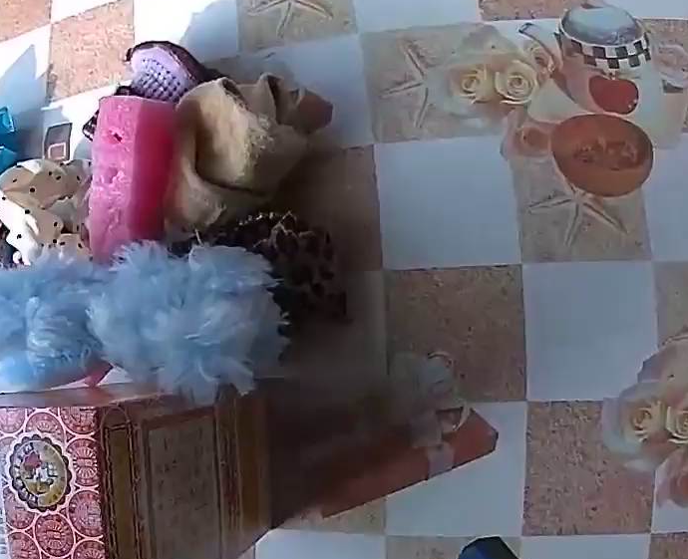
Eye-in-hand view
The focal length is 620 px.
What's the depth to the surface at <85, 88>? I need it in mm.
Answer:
The estimated depth of the surface at <85, 88> from the camera is 339 mm.
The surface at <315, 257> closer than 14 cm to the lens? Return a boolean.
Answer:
false
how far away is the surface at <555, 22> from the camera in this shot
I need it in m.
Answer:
From the lens, the surface at <555, 22> is about 0.289 m away.
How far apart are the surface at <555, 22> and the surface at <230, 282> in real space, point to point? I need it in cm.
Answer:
The segment joining the surface at <555, 22> and the surface at <230, 282> has a length of 21.8 cm.
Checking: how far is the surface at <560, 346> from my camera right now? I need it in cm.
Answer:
From the lens, the surface at <560, 346> is about 27.2 cm away.
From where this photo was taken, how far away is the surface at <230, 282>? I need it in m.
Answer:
The camera is separated from the surface at <230, 282> by 0.220 m.
